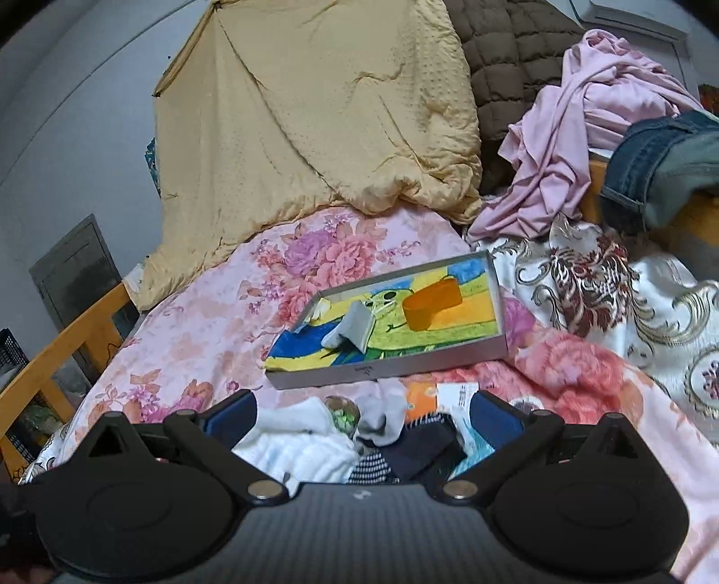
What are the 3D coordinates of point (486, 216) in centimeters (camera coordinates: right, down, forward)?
(23.7, -18.6, 60.1)

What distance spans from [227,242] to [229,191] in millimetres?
174

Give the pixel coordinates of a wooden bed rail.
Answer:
(59, 354)

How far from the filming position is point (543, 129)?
46.6 cm

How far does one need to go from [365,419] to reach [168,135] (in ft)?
4.491

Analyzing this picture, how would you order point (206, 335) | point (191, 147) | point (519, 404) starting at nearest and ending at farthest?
point (519, 404) < point (206, 335) < point (191, 147)

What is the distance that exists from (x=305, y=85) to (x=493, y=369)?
1.044 meters

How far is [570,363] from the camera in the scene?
0.290m

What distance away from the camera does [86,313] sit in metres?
0.616

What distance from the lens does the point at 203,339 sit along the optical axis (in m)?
0.633

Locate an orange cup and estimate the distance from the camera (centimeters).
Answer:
[431, 306], 49.6 centimeters

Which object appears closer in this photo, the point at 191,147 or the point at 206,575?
the point at 206,575

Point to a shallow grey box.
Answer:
(386,370)

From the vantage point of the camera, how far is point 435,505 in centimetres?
5.1

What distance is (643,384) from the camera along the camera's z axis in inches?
8.24

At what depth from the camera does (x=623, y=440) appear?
6.5 centimetres

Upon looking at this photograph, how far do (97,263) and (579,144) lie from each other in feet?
6.863

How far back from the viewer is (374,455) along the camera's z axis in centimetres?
26.9

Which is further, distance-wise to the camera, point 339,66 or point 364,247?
point 339,66

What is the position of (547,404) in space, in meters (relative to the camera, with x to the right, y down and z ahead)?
(0.183, 0.092, 0.289)

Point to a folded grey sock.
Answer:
(354, 330)
